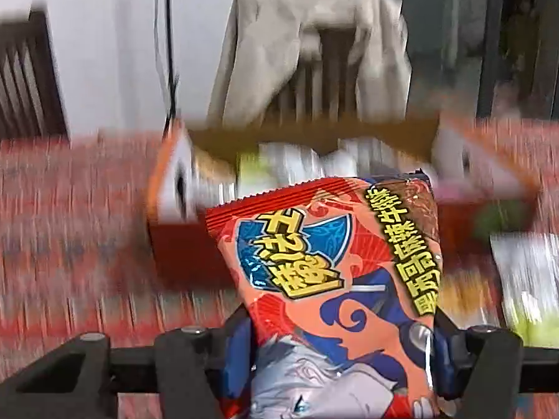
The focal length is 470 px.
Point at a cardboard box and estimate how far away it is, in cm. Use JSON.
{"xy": [187, 256], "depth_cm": 33.4}
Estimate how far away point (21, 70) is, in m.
0.853
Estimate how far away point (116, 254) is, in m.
0.381
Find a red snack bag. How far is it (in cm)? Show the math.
Position in the image: (335, 264)
Opposite edges: (251, 317), (439, 289)
Size in the image = √((439 - 251)² + (317 - 289)²) = 190 px
Actual size ≈ 5.0 cm
Depth = focal length · actual size / size in the image = 470 · 5.0 / 190 = 12.4 cm
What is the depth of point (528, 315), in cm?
29.7
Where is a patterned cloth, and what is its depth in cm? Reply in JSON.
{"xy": [17, 247], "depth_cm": 37.4}
